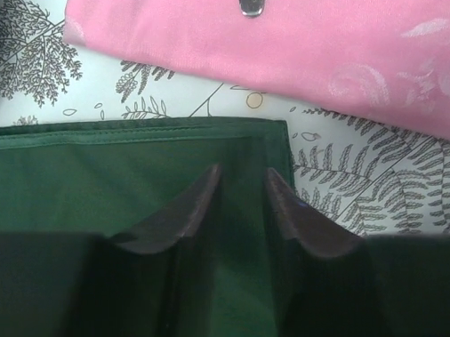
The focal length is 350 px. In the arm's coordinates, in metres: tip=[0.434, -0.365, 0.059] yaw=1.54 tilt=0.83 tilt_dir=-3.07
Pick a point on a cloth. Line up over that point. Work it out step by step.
Cloth: pixel (397, 22)
Spot straight below the gripper: (249, 163)
Offset right in the picture ≈ 0.070 m
Offset up in the picture ≈ 0.068 m
Picture right, in the arm's axes = (cos(yaw), sin(yaw)) = (cos(1.54), sin(1.54)) = (0.031, 1.000)
Picture up, in the arm's axes = (-sin(yaw), cos(yaw)) = (-1.000, 0.031)
Move = offset right × picture right + offset up × picture up = 0.070 × (0.031, 1.000) + 0.068 × (-1.000, 0.031) = (-0.066, 0.072) m
New position = tip + move = (0.434, -0.365) + (-0.066, 0.072) = (0.368, -0.293) m
Distance to move = √((-0.066)² + 0.072²) = 0.098 m
Already lined up (within 0.02 m)? 0.098 ≥ 0.02, so no
